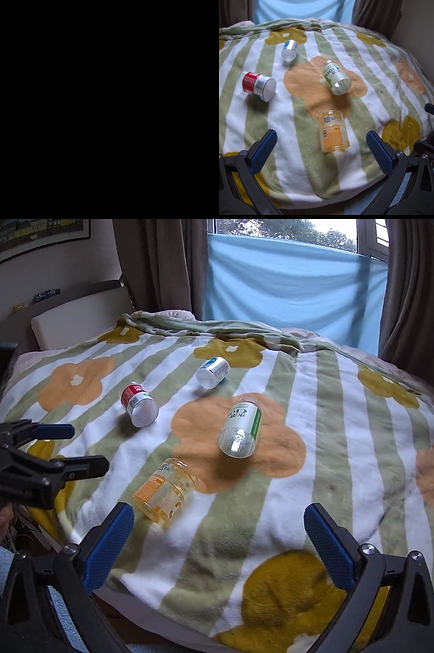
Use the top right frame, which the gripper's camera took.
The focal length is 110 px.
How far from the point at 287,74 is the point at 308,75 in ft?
0.25

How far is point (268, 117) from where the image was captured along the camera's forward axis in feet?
0.80

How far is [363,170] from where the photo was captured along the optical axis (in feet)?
0.74

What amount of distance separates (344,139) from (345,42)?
53.2 centimetres

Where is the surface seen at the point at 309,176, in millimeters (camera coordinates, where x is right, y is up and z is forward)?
(-35, -152, 198)

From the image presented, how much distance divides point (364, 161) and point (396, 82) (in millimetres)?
388

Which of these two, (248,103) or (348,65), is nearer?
(248,103)

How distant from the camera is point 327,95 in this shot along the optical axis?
31.7 cm

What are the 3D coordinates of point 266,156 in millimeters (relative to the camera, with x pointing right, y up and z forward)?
(-57, -49, 83)

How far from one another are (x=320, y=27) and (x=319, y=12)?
56.2cm

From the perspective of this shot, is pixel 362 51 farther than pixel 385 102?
Yes

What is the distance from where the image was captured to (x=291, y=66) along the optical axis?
36.6 centimetres

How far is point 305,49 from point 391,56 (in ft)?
1.73

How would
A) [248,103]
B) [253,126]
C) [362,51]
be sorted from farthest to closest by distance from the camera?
[362,51] → [248,103] → [253,126]

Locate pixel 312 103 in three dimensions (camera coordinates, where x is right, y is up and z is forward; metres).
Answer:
(-0.040, 0.011, 0.294)

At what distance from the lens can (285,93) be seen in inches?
11.59

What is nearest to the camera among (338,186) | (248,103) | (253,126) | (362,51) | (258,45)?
(338,186)

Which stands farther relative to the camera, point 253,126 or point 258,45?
point 258,45

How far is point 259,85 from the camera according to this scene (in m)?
0.23

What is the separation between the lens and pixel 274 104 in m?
0.27

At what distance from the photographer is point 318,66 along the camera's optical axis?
38.8cm

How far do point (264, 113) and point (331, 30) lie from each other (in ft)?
2.15

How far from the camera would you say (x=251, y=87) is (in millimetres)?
229
